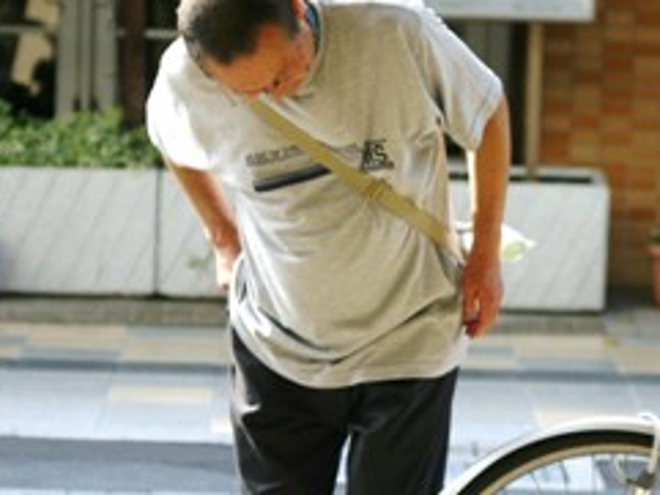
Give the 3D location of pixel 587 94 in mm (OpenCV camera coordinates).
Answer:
(1283, -766, 14966)

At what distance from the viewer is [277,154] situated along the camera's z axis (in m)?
5.68

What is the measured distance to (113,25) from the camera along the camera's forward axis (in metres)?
15.3

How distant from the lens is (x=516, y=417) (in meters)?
11.2

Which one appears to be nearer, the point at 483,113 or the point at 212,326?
the point at 483,113

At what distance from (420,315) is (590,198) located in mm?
8116

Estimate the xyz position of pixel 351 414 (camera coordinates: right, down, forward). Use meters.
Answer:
(0.04, 0.32, 5.77)

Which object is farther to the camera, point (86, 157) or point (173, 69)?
point (86, 157)

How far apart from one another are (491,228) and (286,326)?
43cm

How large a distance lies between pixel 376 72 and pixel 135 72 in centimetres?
880

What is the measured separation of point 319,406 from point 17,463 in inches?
173

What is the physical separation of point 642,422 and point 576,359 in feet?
23.5

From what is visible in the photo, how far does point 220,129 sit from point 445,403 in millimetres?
680

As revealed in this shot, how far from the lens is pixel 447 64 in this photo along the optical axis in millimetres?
5703

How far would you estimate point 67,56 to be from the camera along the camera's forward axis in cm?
1529

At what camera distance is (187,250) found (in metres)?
13.8

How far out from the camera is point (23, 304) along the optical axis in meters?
13.6

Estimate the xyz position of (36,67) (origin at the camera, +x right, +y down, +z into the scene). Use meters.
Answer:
(-1.48, -0.91, 15.30)

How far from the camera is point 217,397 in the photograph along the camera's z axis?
11478 mm

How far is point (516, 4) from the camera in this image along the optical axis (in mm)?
14023

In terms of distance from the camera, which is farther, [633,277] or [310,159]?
[633,277]
